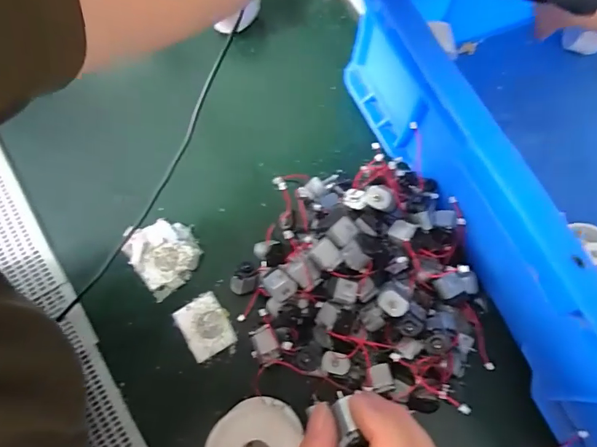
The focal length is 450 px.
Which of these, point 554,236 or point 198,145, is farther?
point 198,145

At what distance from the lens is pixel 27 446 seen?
22.7 centimetres

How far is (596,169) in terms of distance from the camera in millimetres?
410

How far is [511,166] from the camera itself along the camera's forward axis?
0.841 ft

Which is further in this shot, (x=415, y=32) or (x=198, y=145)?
(x=198, y=145)

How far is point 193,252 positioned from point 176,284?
30mm

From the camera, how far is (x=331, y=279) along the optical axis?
31.4 centimetres

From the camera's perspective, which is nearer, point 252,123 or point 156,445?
point 156,445

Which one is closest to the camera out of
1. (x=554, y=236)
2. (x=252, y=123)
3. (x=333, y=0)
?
(x=554, y=236)

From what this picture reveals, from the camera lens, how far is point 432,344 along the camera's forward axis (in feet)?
0.963

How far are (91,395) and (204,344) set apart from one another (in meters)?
0.093

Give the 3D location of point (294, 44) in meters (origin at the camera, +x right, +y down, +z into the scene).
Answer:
(-0.004, -0.179, 0.445)

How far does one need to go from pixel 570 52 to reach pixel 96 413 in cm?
53.6

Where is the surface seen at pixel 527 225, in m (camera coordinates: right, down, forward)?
(0.129, 0.001, 0.250)

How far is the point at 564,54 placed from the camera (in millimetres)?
441

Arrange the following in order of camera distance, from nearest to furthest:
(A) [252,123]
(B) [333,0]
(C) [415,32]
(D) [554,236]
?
(D) [554,236] → (C) [415,32] → (A) [252,123] → (B) [333,0]

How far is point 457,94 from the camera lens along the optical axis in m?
0.280

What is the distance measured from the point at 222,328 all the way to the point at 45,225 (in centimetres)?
17.8

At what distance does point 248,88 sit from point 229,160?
0.252 feet

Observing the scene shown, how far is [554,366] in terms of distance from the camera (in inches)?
11.79

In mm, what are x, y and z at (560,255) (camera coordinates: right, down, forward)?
(142, 17, 242)

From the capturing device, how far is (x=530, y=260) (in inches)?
10.01

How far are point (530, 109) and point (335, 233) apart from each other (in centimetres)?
25.8
